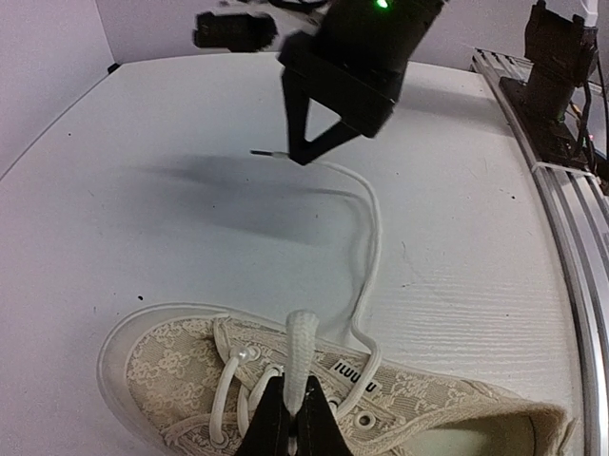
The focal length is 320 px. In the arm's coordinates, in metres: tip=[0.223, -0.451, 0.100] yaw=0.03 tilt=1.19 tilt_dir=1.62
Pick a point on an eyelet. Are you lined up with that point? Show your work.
Eyelet: at (364, 420)
Where the gripper would land if it went straight down: (308, 421)
Gap right in the image: about 0.026 m
Gap up in the image: about -0.008 m
Image right, in the arm's axes = (cos(yaw), sin(yaw)) = (cos(0.03), sin(0.03)) = (1.000, 0.030)
Image up, in the arm's axes = (-sin(yaw), cos(yaw)) = (-0.030, 1.000)
Move = gap right * image right + gap up * image up = 0.026 * (1.000, 0.030) + (-0.008) * (-0.030, 1.000) = (0.026, -0.007) m
New position = tip + move = (0.223, -0.451) + (0.026, -0.007) = (0.249, -0.458) m
Length of the move = sqrt(0.026^2 + (-0.007)^2) = 0.027 m
Lined up (within 0.02 m)? 0.027 >= 0.02, so no
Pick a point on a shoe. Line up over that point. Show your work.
Shoe: at (166, 356)
Where the gripper would land if it went straight down: (308, 421)
Gap right in the image: about -0.072 m
Gap up in the image: about 0.024 m
Image right, in the arm's axes = (cos(yaw), sin(yaw)) = (cos(0.03), sin(0.03)) = (1.000, 0.030)
Image up, in the arm's axes = (-sin(yaw), cos(yaw)) = (-0.030, 1.000)
Move = gap right * image right + gap up * image up = -0.072 * (1.000, 0.030) + 0.024 * (-0.030, 1.000) = (-0.073, 0.022) m
New position = tip + move = (0.223, -0.451) + (-0.073, 0.022) = (0.150, -0.429) m
Length of the move = sqrt((-0.073)^2 + 0.022^2) = 0.076 m
Lined up already (within 0.02 m)? 0.076 >= 0.02, so no
